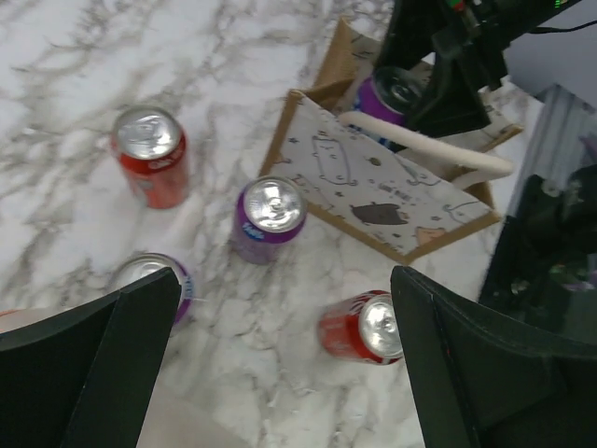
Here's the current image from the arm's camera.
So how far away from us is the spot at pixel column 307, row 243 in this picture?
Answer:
Looks like 43.9cm.
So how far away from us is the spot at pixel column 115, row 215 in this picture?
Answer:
Looks like 39.4cm.
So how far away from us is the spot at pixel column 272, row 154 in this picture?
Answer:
Looks like 39.9cm.
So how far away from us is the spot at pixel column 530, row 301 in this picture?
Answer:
Looks like 48.5cm.
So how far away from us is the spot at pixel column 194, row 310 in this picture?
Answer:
Looks like 38.6cm.
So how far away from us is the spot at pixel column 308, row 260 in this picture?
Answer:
Looks like 43.3cm.
